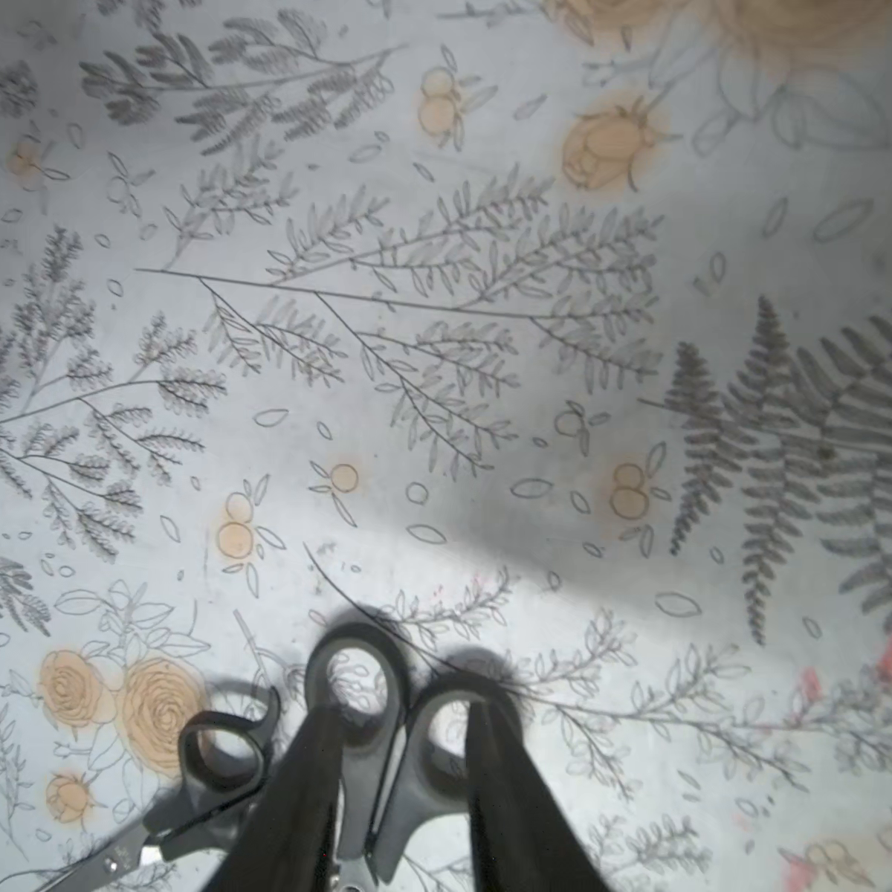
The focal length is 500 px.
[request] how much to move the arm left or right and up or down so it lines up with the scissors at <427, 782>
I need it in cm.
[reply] Right 1 cm / down 6 cm
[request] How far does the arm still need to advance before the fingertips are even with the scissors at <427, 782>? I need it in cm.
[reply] 3 cm
